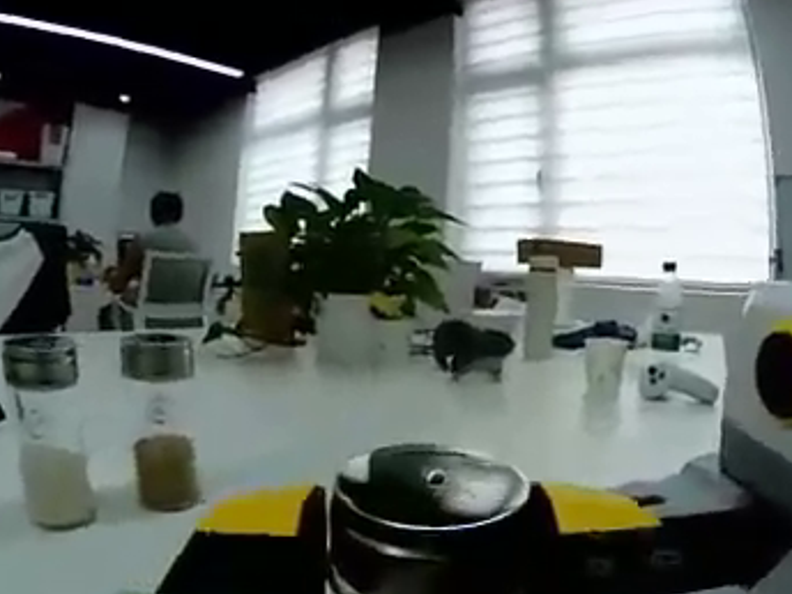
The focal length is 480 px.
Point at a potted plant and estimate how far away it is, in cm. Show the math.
Pixel: (367, 249)
Edge pixels: (289, 288), (444, 242)
Span in pixels = √((444 − 289)² + (288 − 242)²) = 162 px
True span ≈ 31.4 cm
Distance = focal length × true span ÷ span in pixels = 480 × 31.4 ÷ 162 = 93.0 cm
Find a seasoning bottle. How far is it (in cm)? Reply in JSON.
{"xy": [40, 364], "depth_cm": 21.6}
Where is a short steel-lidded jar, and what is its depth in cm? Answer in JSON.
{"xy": [424, 514], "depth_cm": 9.2}
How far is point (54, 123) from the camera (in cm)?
365.4
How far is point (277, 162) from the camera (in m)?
3.816
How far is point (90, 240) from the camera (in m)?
2.533
